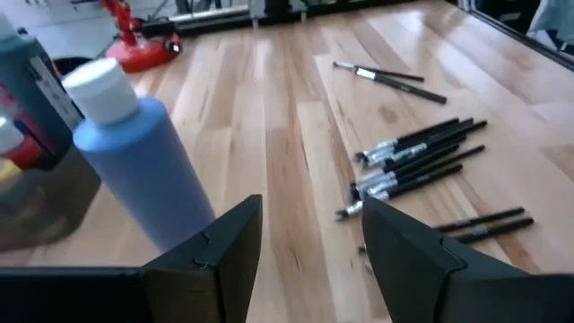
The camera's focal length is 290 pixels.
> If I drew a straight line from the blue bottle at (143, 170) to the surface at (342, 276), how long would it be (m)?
It comes to 0.157 m.
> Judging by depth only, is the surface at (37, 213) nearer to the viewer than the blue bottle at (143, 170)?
No.
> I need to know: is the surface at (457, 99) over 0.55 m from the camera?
No.
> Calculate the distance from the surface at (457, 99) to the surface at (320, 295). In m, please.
About 0.301 m apart.
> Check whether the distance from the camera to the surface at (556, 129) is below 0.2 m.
No.
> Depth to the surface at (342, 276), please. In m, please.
The surface at (342, 276) sits about 0.218 m away.
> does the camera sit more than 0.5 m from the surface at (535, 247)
No.
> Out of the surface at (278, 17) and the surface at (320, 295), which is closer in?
That would be the surface at (320, 295).
